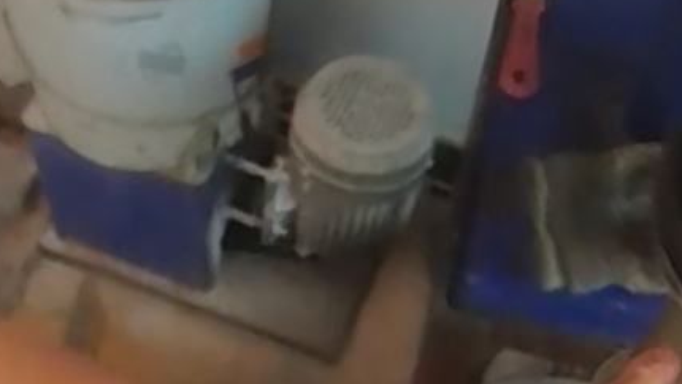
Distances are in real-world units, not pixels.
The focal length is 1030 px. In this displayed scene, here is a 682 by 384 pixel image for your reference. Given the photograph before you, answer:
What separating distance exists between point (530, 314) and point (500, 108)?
21.5cm

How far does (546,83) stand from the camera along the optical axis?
0.909m

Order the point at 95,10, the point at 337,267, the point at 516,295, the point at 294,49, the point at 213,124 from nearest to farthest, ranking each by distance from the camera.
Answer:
the point at 516,295 < the point at 95,10 < the point at 213,124 < the point at 294,49 < the point at 337,267

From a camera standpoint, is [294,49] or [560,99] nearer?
[560,99]

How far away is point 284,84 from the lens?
1.435 m

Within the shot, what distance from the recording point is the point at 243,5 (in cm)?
106.2

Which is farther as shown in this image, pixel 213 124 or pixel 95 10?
pixel 213 124

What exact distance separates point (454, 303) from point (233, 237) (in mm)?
757

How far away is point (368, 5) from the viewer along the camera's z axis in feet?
4.455

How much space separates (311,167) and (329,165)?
0.080 ft

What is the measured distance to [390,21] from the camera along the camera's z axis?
1.391m

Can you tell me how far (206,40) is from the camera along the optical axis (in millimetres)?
1084

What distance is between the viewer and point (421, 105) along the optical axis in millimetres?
1262

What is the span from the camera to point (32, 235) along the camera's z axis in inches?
67.47

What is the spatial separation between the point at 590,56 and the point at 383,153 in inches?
16.04

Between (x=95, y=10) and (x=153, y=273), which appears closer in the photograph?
(x=95, y=10)

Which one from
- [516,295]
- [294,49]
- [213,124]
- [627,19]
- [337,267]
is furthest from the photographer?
[337,267]

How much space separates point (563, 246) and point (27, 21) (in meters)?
0.615

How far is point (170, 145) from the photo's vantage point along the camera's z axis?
1247 mm

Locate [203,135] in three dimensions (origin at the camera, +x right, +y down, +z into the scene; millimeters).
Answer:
(-167, -68, 1247)

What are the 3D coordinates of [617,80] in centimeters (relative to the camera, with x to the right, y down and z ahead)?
(22.3, -9.1, 86.2)

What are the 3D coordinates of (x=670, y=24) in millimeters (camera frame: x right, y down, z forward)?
(258, -133, 843)

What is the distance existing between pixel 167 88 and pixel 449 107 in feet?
1.602
